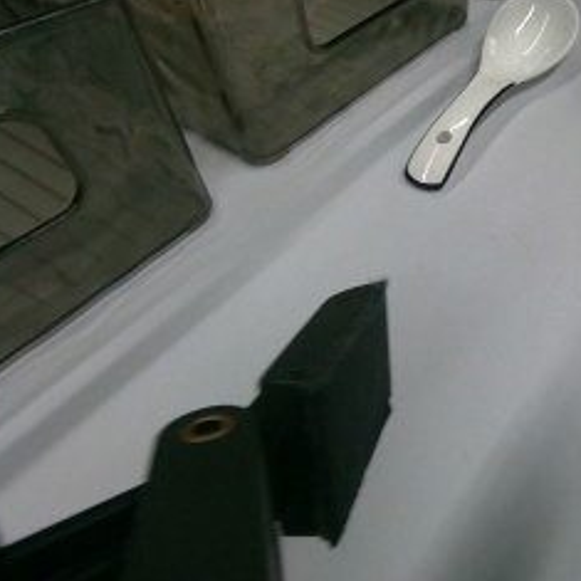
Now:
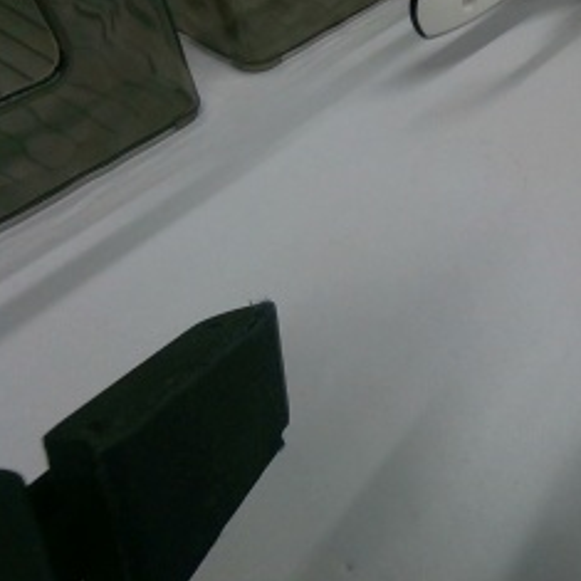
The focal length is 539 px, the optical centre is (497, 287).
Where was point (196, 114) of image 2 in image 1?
[208, 215]
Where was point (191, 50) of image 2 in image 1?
[202, 150]
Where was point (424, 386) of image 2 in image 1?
[439, 491]
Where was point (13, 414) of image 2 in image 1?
hidden
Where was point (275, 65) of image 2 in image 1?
[283, 156]
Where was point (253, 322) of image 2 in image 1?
on the gripper
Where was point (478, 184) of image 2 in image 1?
[485, 267]
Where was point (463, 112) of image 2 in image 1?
[468, 190]
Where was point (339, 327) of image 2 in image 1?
hidden
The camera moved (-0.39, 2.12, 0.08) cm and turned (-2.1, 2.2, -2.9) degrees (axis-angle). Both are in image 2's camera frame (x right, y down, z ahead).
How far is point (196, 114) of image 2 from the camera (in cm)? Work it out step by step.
Match in image 1: (208, 215)
Lens distortion: small
Without the rotation = (208, 215) rotated by (2.1, -2.2, 2.9) degrees = (184, 177)
Disparity in y = 177 - 114 = 63 px
Pixels from centre = 177 - 287 = -110 px
Depth = (focal length * move down - pixels from centre * move ahead) / disparity = (539 * 2.12 - (-110) * 0.08) / 63 = (1142.68 - (-8.8)) / 63 = 1151.48 / 63 = 18.3 cm
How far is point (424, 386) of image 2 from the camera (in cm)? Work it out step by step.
Match in image 1: (439, 491)
Lens distortion: small
Without the rotation = (439, 491) rotated by (2.1, -2.2, 2.9) degrees = (409, 466)
Disparity in y = 466 - 386 = 80 px
Pixels from centre = 466 - 287 = 179 px
Depth = (focal length * move down - pixels from centre * move ahead) / disparity = (539 * 2.12 - 179 * 0.08) / 80 = (1142.68 - 14.32) / 80 = 1128.36 / 80 = 14.1 cm
